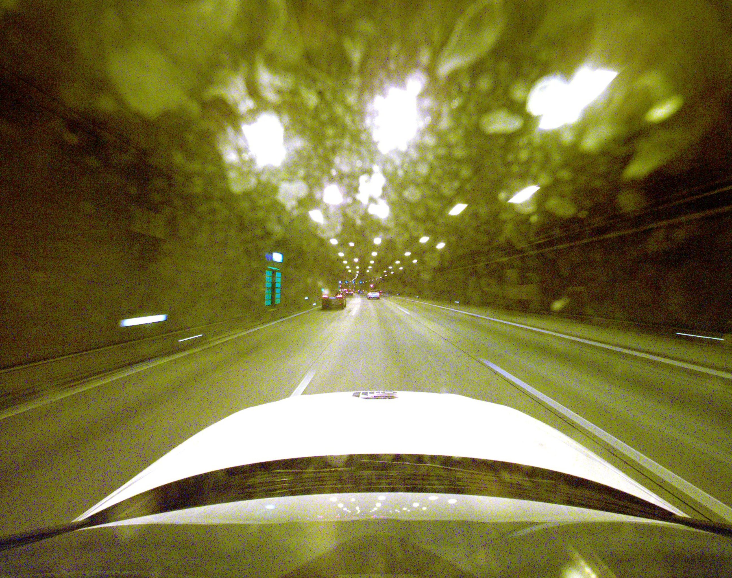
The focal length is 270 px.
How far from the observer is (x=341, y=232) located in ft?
57.1

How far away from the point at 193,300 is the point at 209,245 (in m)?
2.22

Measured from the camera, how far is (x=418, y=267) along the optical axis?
137 ft

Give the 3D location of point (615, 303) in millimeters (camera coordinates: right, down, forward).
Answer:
(9790, 637, 10971)

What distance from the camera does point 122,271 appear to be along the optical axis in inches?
272

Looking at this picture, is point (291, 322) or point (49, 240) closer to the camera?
point (49, 240)

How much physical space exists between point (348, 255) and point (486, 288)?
566 inches

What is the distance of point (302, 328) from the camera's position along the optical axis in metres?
11.2

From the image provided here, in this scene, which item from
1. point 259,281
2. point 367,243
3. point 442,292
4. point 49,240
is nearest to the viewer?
point 49,240

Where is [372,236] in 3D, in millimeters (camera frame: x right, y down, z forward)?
(60, -3414, 18531)

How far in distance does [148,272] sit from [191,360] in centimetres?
340

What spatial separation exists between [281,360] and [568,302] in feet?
46.1

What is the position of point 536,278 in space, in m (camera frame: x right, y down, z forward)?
(9.77, -0.48, 16.22)

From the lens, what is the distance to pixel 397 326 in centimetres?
1122

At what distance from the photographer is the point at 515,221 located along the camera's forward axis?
45.5ft

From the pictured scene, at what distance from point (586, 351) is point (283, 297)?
1793 cm

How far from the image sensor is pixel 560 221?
1295 centimetres

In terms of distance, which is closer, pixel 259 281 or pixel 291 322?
pixel 291 322

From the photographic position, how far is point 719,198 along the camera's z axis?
7748 millimetres

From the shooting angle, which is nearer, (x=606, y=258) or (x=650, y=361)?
(x=650, y=361)

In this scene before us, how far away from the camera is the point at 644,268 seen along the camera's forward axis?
389 inches

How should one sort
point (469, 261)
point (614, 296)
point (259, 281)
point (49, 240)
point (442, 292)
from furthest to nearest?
1. point (442, 292)
2. point (469, 261)
3. point (259, 281)
4. point (614, 296)
5. point (49, 240)

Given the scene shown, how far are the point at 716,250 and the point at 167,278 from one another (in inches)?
636
